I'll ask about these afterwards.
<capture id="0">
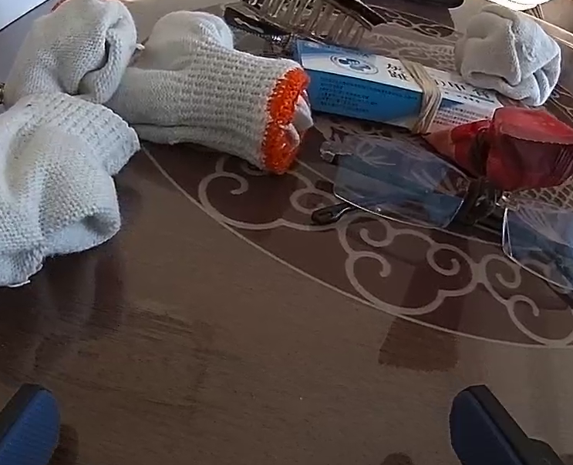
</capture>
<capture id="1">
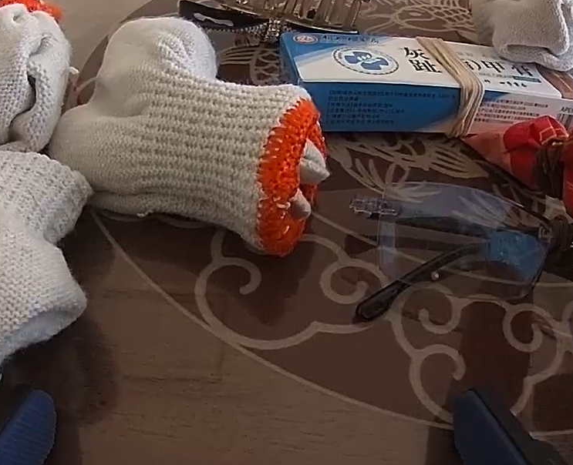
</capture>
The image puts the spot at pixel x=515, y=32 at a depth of 17.0 cm.
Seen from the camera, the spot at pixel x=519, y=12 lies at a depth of 16.6 cm.
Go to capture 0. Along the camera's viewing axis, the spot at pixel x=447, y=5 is 42.7 cm out.
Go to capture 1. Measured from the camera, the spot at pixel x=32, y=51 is 12.5 cm away.
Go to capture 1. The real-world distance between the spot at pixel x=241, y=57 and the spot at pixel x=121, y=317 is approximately 14.0 cm.
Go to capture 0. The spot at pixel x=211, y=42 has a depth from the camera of 18.7 cm.
